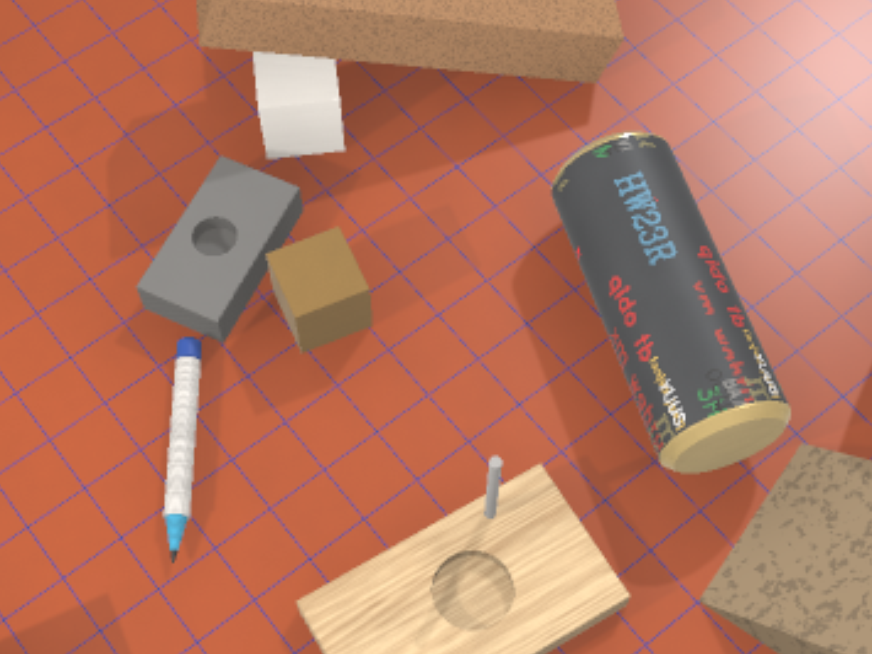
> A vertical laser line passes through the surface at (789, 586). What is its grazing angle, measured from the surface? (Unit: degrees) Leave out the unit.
54
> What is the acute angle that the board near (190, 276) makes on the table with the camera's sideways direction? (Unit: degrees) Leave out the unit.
65
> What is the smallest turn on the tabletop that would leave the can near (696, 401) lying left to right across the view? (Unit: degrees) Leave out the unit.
73
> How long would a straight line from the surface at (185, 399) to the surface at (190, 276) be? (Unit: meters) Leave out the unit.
0.052
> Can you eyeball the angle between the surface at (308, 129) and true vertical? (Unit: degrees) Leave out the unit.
0
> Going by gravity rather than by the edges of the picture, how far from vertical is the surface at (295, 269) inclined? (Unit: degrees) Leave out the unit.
90
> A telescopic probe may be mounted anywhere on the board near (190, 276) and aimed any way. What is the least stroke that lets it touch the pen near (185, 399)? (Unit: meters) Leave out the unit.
0.005
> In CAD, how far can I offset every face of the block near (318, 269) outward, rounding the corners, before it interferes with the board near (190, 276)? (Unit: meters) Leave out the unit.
0.007
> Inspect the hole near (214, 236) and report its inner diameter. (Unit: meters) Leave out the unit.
0.019
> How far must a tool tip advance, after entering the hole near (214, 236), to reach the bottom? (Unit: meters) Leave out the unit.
0.009
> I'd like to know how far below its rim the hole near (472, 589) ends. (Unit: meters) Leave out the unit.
0.007
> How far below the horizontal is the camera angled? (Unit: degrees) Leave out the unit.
62
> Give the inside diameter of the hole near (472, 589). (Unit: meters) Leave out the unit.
0.031
